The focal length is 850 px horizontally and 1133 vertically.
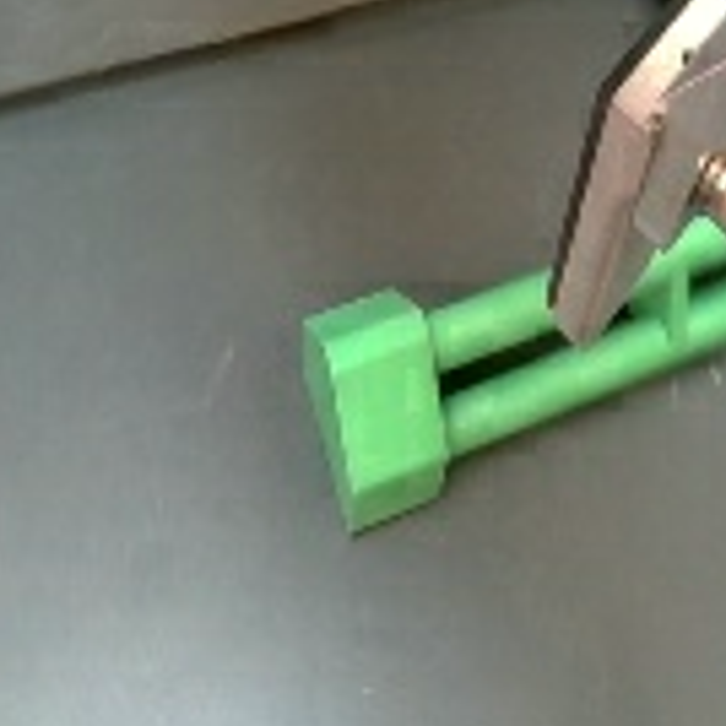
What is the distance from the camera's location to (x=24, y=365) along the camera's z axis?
24.1cm

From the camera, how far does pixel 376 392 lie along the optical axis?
0.202m

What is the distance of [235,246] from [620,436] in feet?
0.391

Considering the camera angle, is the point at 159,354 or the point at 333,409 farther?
the point at 159,354

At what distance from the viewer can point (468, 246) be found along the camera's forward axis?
25.9 cm

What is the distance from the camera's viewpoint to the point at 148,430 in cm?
23.4

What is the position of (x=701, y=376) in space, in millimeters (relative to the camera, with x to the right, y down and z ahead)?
(96, 3, 243)

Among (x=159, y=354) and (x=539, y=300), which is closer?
(x=539, y=300)

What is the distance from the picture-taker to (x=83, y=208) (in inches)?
10.32

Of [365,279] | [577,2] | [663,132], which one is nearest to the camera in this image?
[663,132]

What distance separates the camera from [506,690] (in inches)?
8.28

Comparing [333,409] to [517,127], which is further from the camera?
[517,127]

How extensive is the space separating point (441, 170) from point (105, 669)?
147mm

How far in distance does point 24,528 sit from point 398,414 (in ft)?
0.333

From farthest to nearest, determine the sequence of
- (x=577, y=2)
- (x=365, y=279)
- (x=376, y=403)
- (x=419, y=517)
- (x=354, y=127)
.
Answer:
(x=577, y=2) → (x=354, y=127) → (x=365, y=279) → (x=419, y=517) → (x=376, y=403)

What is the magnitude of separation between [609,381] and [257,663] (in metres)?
0.107

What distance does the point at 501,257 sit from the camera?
25.8cm

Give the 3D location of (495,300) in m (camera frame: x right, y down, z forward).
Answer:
(0.033, -0.012, 0.214)

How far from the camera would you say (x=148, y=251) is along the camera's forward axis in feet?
0.843

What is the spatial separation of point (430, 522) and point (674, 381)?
0.254 feet

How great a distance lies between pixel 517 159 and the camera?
27.2cm

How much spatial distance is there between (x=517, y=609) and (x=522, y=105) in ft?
0.423

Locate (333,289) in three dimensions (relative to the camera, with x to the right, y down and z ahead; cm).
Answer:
(-0.9, -1.7, 25.2)
